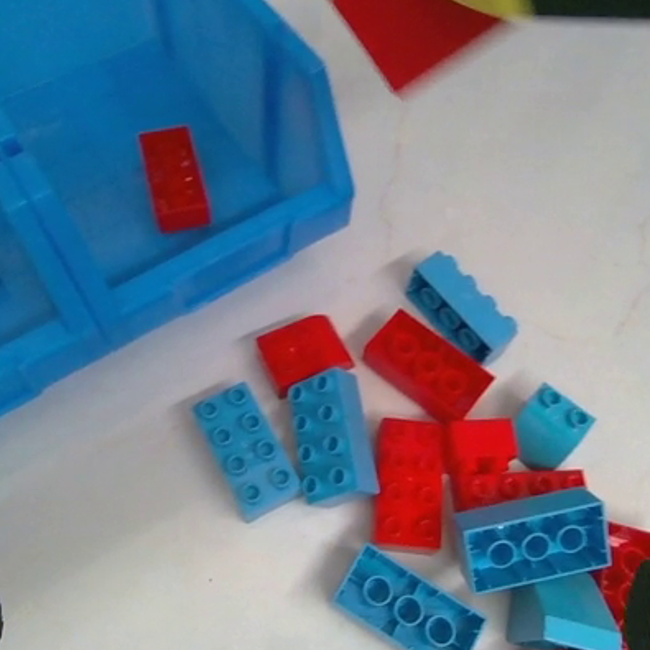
Should the red lego at (x=405, y=28) be moved right in order to line up with the stationary gripper?
1) Yes 2) No
2
Where is the blue bin at (x=315, y=143) relative to the red brick at (x=175, y=180) in the image, left or right?
1) left 2) right
2
Which way does the blue bin at (x=315, y=143) need to move relative to the camera to reach the red lego at (x=405, y=28), farther or closer?
1) farther 2) closer
2
does moving the red brick at (x=175, y=180) to the red lego at (x=405, y=28) mean bringing it closer to the camera or farther from the camera?
1) farther 2) closer
2
